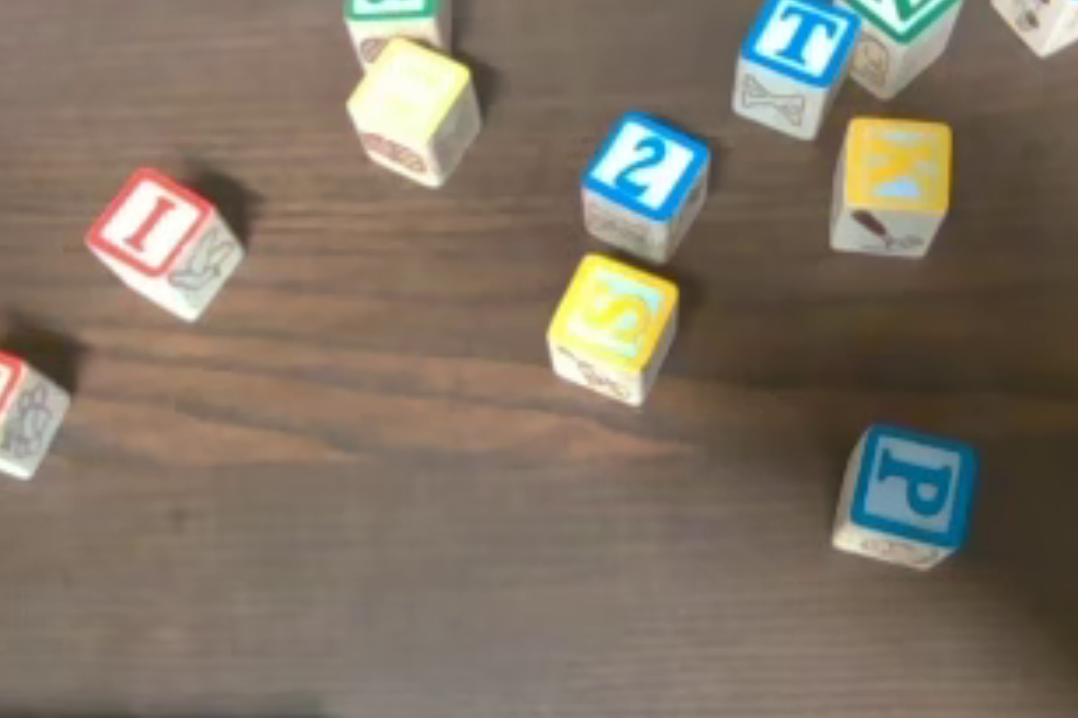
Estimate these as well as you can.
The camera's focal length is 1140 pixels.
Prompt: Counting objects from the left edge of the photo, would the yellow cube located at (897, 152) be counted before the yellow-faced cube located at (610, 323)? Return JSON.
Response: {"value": "no"}

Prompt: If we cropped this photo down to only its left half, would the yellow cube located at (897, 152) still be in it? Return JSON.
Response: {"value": "no"}

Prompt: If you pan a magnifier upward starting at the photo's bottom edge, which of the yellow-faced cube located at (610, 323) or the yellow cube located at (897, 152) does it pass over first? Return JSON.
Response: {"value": "the yellow-faced cube"}

